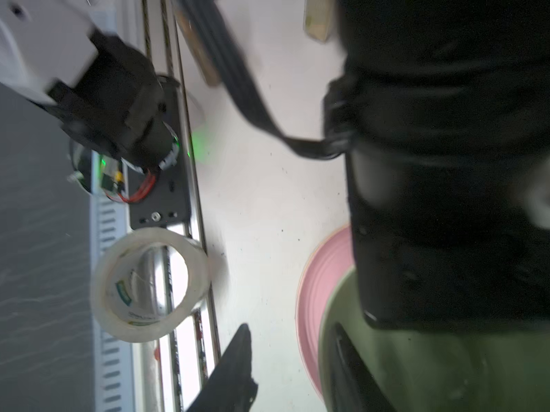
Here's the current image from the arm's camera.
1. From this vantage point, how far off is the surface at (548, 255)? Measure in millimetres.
roughly 64 mm
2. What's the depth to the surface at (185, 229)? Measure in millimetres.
roughly 307 mm
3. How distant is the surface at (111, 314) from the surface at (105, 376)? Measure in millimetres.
roughly 93 mm
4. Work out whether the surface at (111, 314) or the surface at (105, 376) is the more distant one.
the surface at (105, 376)
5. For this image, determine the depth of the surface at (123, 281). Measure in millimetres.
roughly 270 mm
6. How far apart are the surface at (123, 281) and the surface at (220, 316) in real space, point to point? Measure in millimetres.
roughly 112 mm
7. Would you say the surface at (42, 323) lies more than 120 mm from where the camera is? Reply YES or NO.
YES
